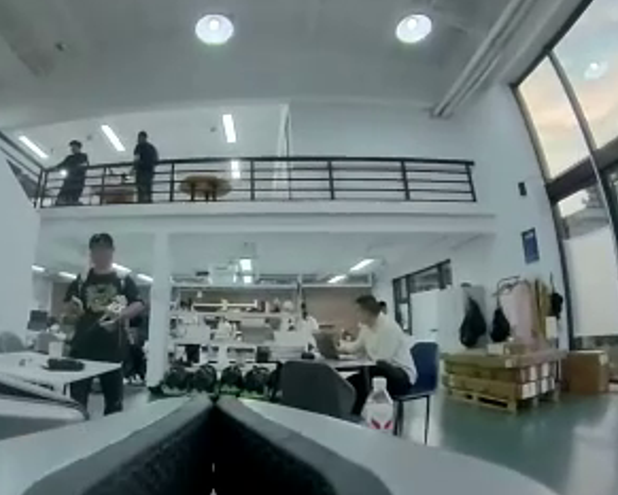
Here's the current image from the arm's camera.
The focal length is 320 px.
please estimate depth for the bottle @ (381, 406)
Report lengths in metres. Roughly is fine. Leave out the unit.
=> 0.8
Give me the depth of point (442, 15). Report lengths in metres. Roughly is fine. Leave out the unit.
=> 4.2
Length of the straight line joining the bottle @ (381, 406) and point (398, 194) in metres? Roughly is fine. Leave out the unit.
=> 4.8
